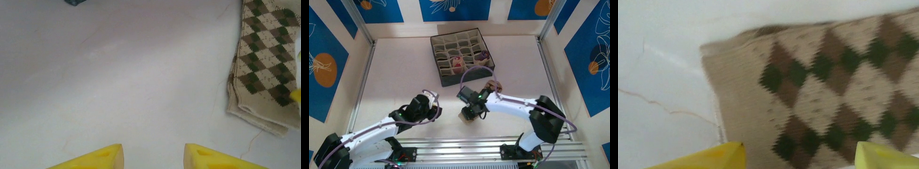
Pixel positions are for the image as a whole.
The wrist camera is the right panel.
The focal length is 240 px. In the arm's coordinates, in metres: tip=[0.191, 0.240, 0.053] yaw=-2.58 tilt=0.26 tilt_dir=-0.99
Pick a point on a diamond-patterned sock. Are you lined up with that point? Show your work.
Diamond-patterned sock: at (866, 87)
Going straight down, the gripper lands at: (801, 120)
Error right in the picture ≈ 0.033 m
Error up in the picture ≈ 0.018 m
Picture right, in the arm's axes = (cos(yaw), sin(yaw)) = (cos(-2.58), sin(-2.58)) = (-0.846, -0.533)
Picture up, in the arm's axes = (-sin(yaw), cos(yaw)) = (0.533, -0.846)
Move = error right × picture right + error up × picture up = 0.033 × (-0.846, -0.533) + 0.018 × (0.533, -0.846) = (-0.018, -0.033) m
Target = tip + move = (0.191, 0.240) + (-0.018, -0.033) = (0.173, 0.207) m
Length of the move = √((-0.018)² + (-0.033)²) = 0.038 m
Lined up (within 0.02 m)? 0.038 ≥ 0.02, so no
